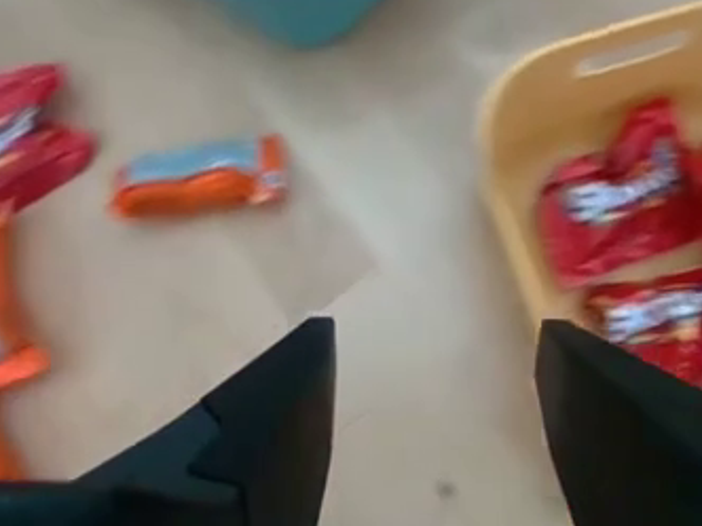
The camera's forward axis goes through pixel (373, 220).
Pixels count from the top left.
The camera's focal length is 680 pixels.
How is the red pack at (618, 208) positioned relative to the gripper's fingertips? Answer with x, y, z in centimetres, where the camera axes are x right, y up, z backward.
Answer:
(9.2, 2.5, -17.9)
